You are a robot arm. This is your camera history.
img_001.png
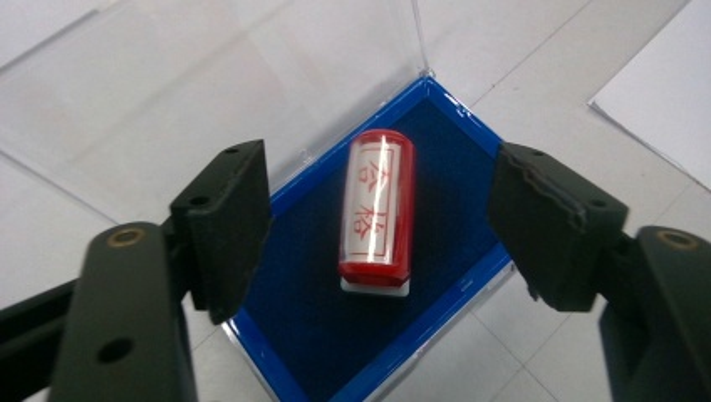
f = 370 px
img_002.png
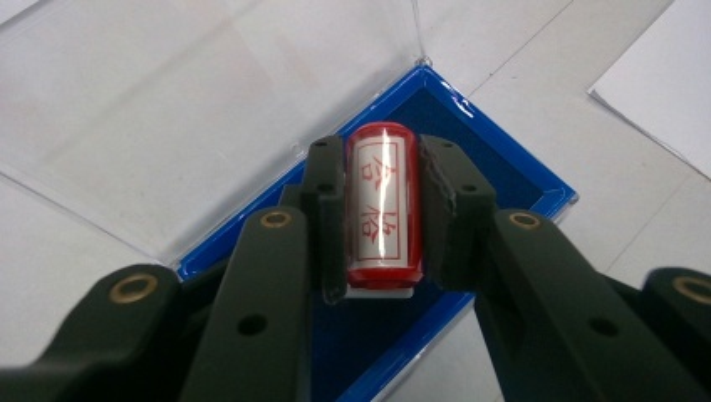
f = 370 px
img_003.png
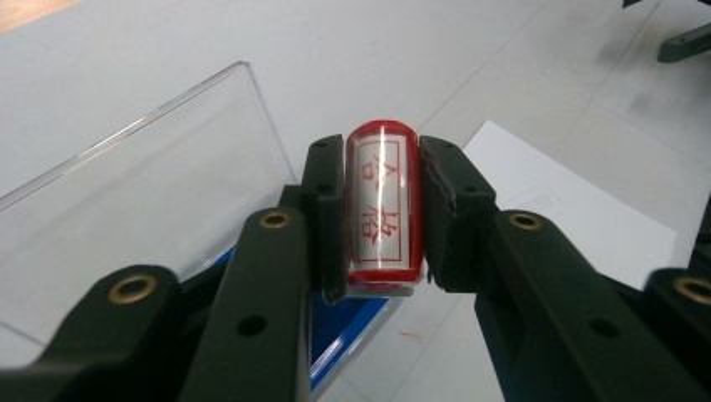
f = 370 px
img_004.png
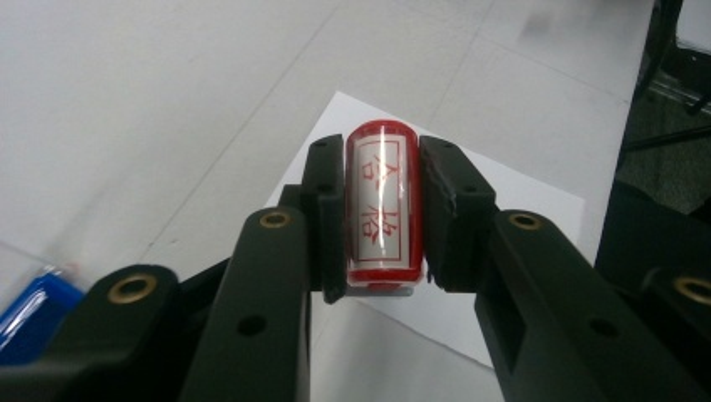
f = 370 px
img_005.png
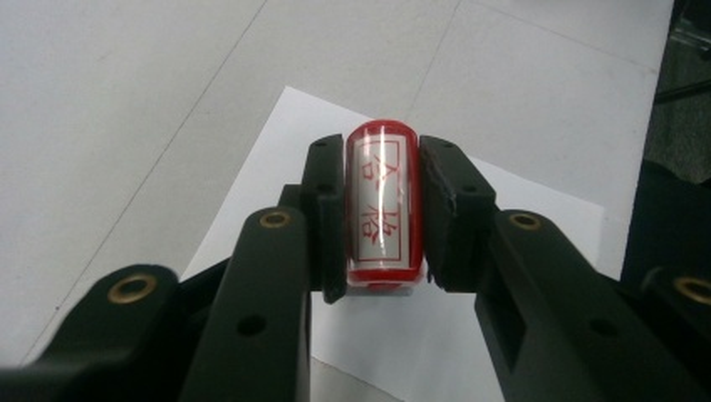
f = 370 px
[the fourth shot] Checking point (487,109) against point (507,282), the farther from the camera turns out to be point (487,109).
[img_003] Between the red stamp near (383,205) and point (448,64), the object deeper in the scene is point (448,64).
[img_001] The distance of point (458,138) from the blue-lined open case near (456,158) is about 0.4 inches.
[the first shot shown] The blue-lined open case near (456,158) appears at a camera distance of 6.0 inches.
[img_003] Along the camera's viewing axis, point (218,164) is 9.6 inches out.
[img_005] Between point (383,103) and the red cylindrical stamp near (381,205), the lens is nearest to the red cylindrical stamp near (381,205).
